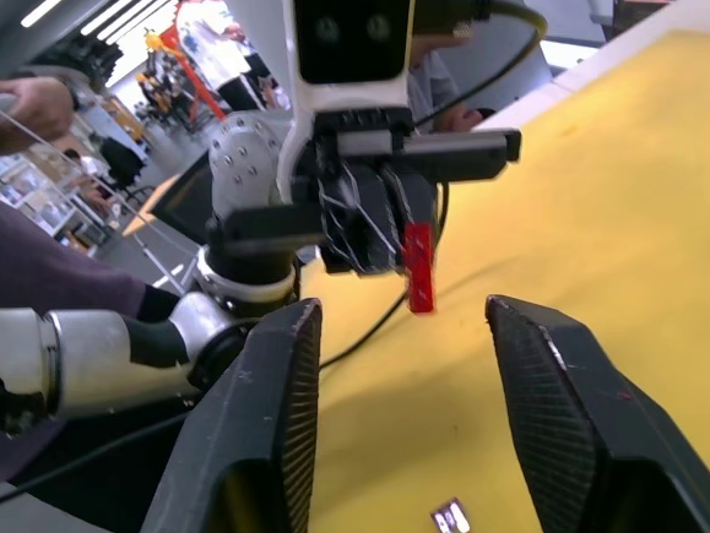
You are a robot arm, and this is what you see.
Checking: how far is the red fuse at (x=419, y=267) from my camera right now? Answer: The red fuse at (x=419, y=267) lies at roughly 10.4cm from the camera.
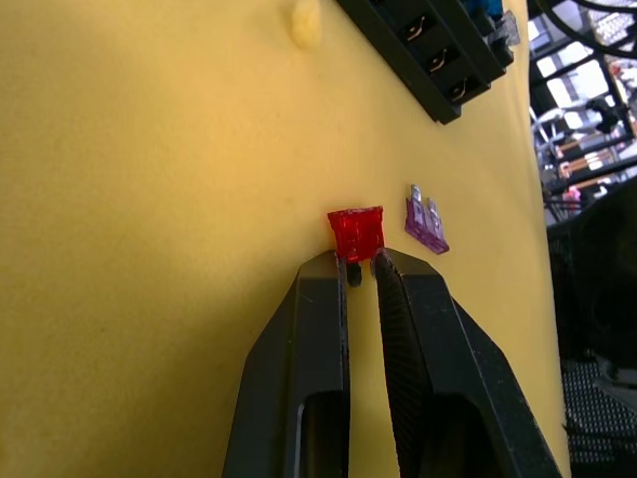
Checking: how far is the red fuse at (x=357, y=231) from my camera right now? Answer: The red fuse at (x=357, y=231) lies at roughly 10.4cm from the camera.
